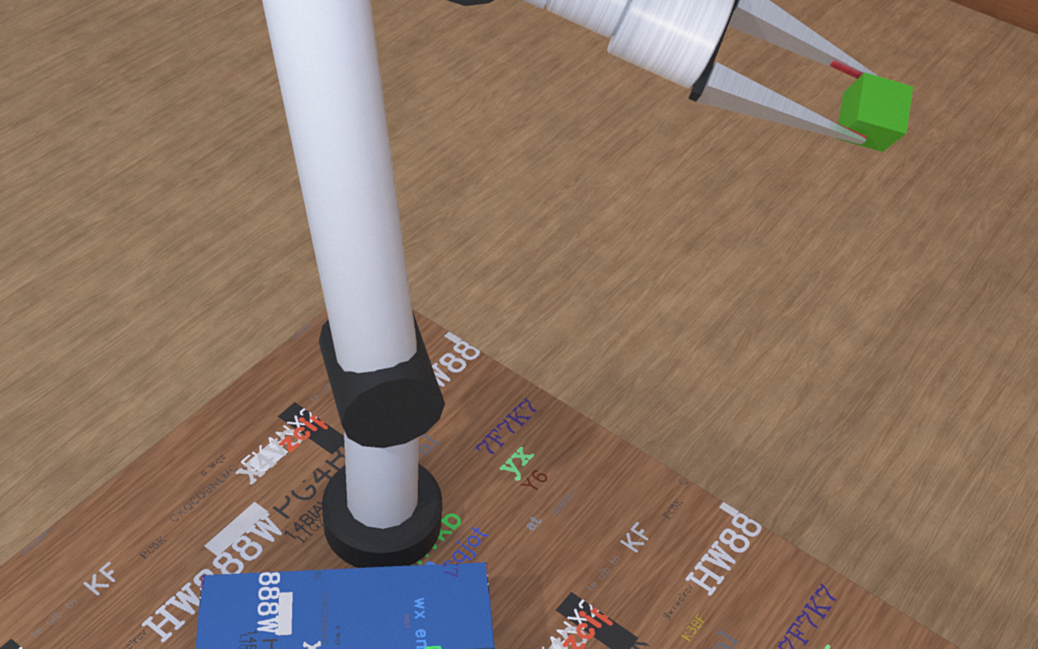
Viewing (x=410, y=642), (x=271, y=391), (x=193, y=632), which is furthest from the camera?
(x=271, y=391)

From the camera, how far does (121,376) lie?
6.451 feet

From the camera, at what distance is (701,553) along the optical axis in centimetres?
104.2

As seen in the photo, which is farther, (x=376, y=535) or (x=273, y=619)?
(x=376, y=535)

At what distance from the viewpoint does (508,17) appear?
2705 mm

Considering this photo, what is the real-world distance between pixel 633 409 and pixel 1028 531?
605mm

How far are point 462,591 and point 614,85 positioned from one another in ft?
5.88

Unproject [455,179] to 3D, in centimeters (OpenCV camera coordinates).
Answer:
(-11.6, -26.3, 233.5)

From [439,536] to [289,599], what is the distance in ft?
0.54

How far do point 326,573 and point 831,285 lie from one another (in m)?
1.48

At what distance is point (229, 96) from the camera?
8.055 ft

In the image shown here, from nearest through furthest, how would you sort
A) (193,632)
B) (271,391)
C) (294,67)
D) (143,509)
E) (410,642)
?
1. (294,67)
2. (410,642)
3. (193,632)
4. (143,509)
5. (271,391)

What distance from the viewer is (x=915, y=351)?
2.12 m

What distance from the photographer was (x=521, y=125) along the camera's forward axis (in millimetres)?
2458

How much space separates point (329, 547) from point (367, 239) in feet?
1.13

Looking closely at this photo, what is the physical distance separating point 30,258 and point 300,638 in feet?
4.73

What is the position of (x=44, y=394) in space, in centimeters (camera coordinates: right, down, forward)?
(-71.4, 10.6, 193.1)

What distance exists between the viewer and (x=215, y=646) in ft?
2.88

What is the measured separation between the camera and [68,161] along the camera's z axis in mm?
2297

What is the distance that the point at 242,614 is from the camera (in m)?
0.90

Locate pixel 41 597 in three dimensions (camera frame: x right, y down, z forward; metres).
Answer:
(-0.362, 0.207, 0.974)

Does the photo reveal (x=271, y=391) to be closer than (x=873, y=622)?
No
